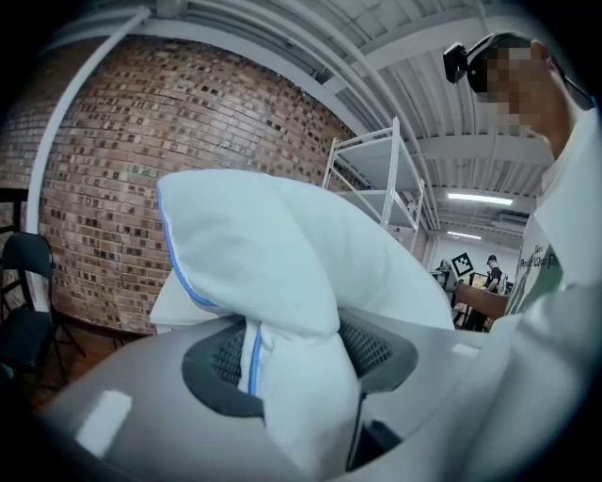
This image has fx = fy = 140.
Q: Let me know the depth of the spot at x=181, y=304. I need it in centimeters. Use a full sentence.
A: The distance between the lens and the spot at x=181, y=304 is 36.5 centimeters.
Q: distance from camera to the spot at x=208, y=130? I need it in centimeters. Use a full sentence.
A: The range from the camera to the spot at x=208, y=130 is 68.6 centimeters.
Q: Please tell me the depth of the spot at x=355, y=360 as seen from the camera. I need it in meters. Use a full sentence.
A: Along the camera's viewing axis, the spot at x=355, y=360 is 0.069 meters out.
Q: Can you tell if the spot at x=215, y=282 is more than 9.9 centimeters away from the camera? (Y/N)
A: N
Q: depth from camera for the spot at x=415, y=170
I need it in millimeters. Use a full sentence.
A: Looking through the camera, the spot at x=415, y=170 is about 992 millimeters away.
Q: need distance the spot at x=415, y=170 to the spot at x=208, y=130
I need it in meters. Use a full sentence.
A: Between the spot at x=415, y=170 and the spot at x=208, y=130, the distance is 1.655 meters.
